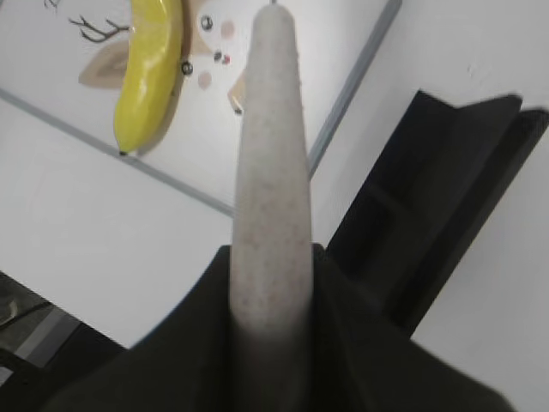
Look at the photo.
- the surface at [412, 142] depth: 30.9 cm.
- camera depth of the surface at [19, 367]: 57.6 cm.
- spatial distance the surface at [258, 212] to the surface at [241, 324]: 2.4 cm.
- the surface at [241, 324] depth value: 9.0 cm.
- the surface at [436, 322]–the surface at [150, 226] distance: 24.4 cm.
